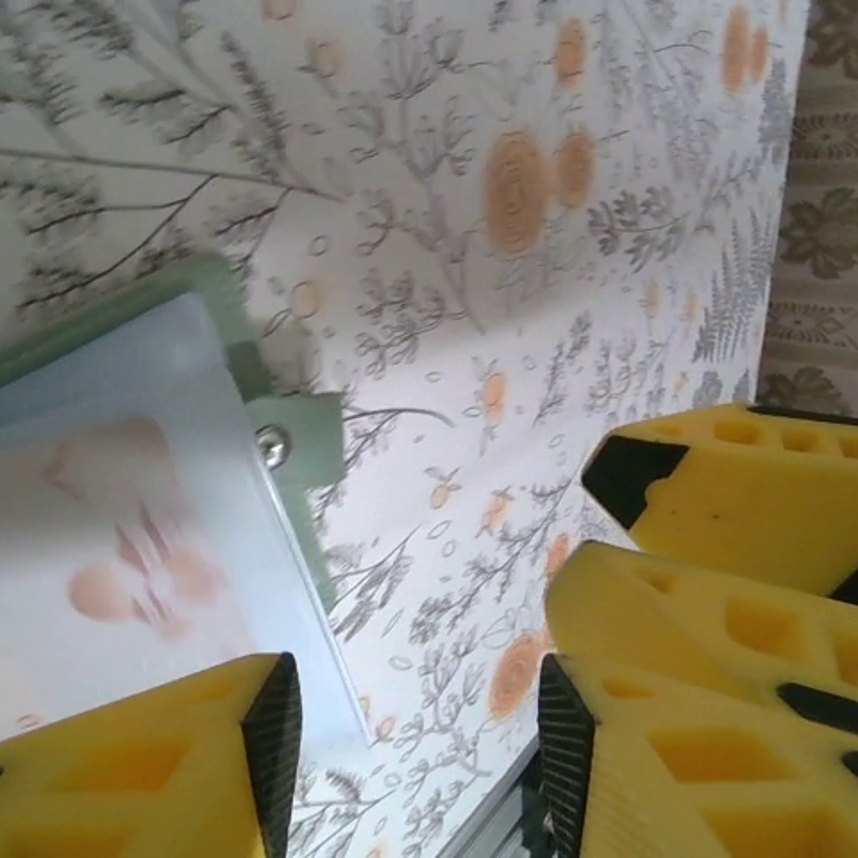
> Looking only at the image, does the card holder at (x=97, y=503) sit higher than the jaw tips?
yes
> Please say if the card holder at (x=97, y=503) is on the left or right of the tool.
left
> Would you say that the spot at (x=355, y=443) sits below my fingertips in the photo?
no
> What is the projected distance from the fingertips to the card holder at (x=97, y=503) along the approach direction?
0.045 m
